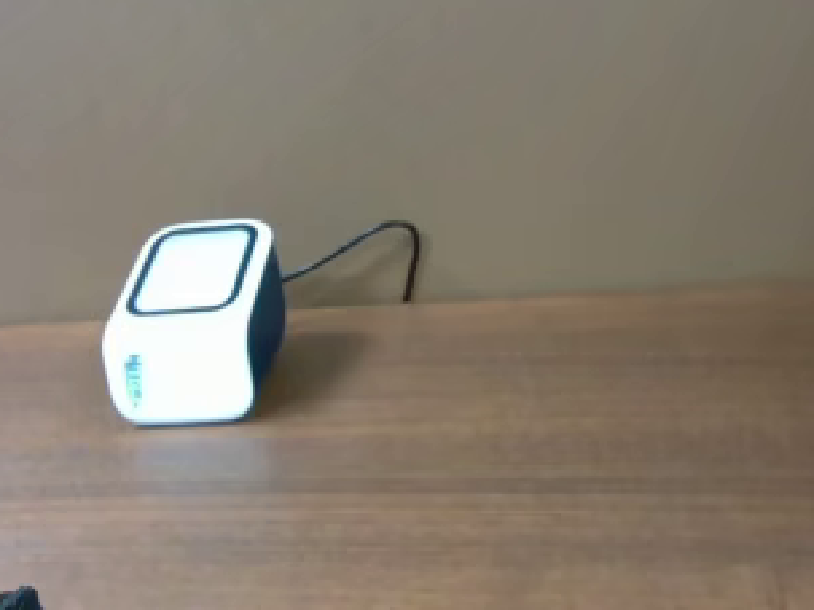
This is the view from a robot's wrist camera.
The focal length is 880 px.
1. In a left-right mirrored copy of this photo, which side shows the white box-shaped scanner, right or left?
(1) right (2) left
(1) right
2. To centre the white box-shaped scanner, which direction would be counterproductive to pan, right or left?
(1) right (2) left
(1) right
